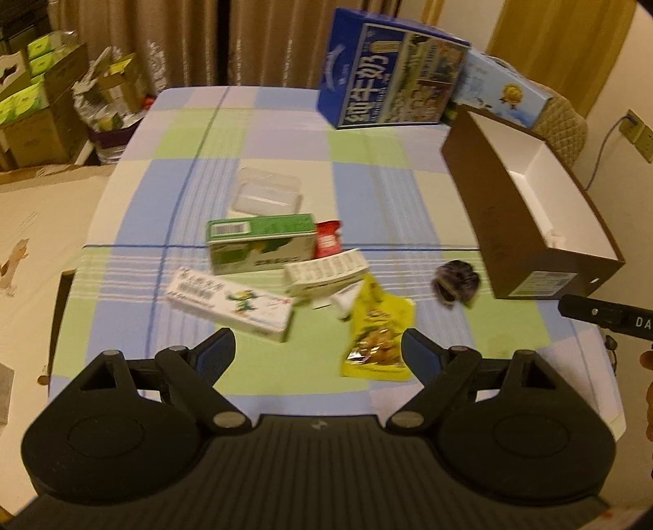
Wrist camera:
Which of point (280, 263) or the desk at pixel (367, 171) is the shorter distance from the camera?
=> Point (280, 263).
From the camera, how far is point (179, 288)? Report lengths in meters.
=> 0.283 m.
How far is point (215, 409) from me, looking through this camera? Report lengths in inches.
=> 2.5 in.
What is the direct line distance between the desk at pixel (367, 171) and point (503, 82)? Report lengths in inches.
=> 15.5 in.
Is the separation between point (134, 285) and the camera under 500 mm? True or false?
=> True.
